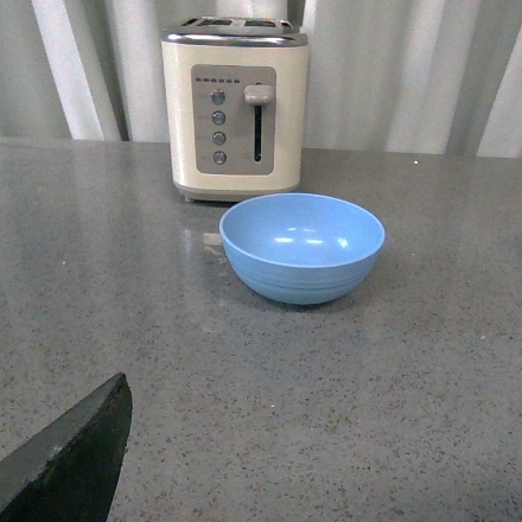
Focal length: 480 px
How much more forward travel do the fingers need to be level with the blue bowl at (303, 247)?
Something like 32.9 cm.
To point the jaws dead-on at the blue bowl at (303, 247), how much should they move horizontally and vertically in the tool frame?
Go 1.4 cm to the right and 11.7 cm down.
